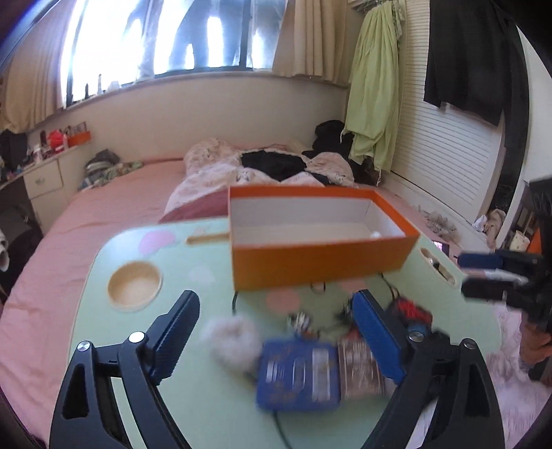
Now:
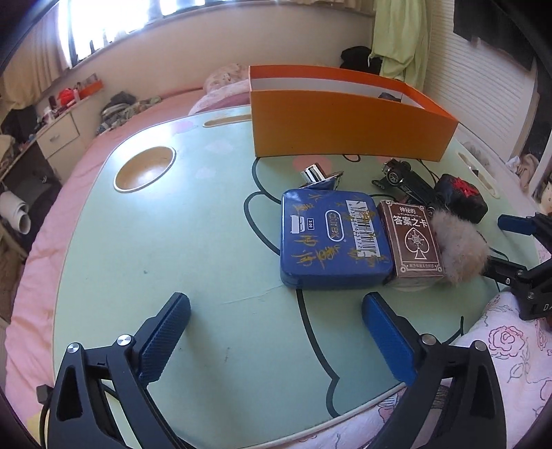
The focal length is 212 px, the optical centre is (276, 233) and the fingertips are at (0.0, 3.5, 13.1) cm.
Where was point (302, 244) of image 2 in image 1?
[272, 391]
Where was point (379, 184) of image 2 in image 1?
[339, 317]
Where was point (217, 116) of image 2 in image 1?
[198, 230]
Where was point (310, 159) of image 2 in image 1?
[281, 294]
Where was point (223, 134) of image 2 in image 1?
[204, 259]
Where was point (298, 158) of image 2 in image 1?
[271, 292]
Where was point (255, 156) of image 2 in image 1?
[234, 290]
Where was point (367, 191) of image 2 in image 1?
[328, 327]
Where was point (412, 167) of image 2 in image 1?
[372, 293]
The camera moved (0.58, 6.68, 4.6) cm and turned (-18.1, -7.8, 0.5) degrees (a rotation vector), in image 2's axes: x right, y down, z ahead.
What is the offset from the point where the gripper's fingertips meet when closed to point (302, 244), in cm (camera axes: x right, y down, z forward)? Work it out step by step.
Match in image 1: (272, 391)
Lens distortion: too large to triangulate
Depth: about 11.4 cm
Right of the camera = (x - centre x) * depth / focal length = (302 - 276) * 11.4 / 212 = 1.4 cm
Down from the camera = (y - centre y) * depth / focal length = (244 - 233) * 11.4 / 212 = 0.6 cm
Offset = (right, down, depth) - fingertips = (1.4, 0.6, 11.4) - (0.0, 3.5, 13.1) = (1.4, -2.9, -1.7) cm
Between the fingers? no
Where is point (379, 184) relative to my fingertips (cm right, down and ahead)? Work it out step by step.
Match in image 1: (339, 317)
Lens distortion: too large to triangulate
Depth: about 17.0 cm
Right of the camera: about 9.2 cm
Down from the camera: about -4.4 cm
Offset = (right, down, depth) - fingertips = (9.2, -4.4, 17.0) - (0.0, 3.5, 13.1) = (9.2, -7.9, 3.9) cm
Between the fingers? no
